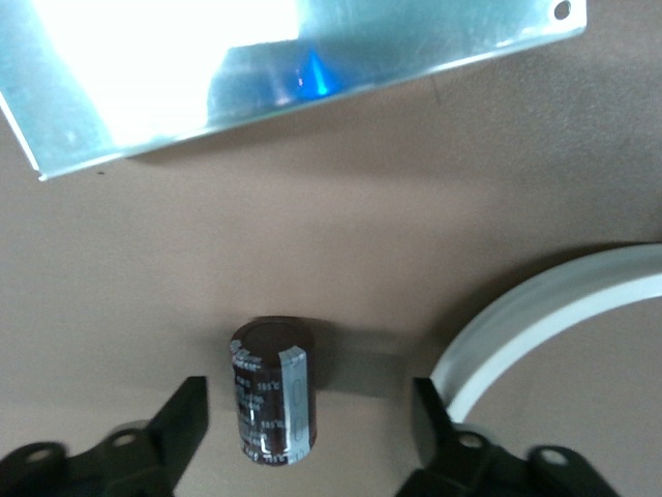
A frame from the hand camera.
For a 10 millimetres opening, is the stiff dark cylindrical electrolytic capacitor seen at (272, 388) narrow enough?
No.

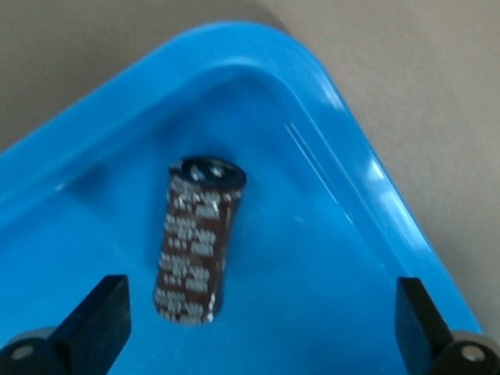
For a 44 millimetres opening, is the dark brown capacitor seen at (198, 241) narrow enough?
Yes.

